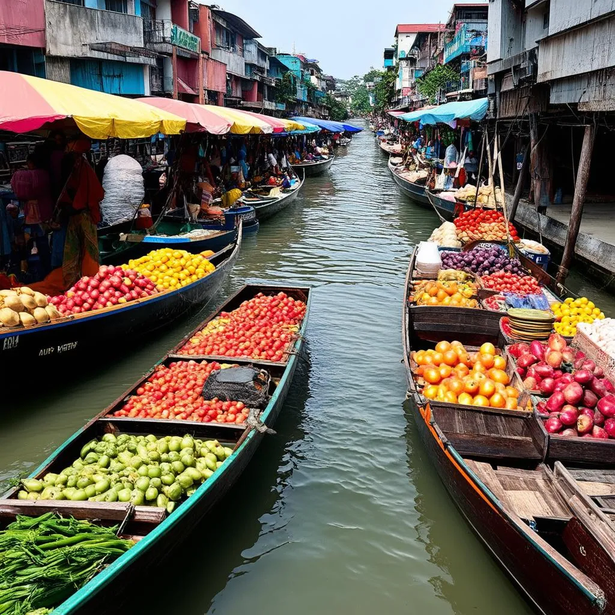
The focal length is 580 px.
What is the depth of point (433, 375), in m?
5.875
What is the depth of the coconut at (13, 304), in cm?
607.8
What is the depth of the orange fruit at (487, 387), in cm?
540.6
